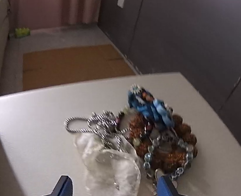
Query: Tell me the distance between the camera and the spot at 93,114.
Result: Roughly 22.4 cm
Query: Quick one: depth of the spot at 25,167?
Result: Roughly 15.6 cm
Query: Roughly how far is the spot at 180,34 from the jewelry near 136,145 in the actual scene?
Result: Roughly 73.0 cm
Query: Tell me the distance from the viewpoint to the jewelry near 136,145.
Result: Roughly 18.3 cm
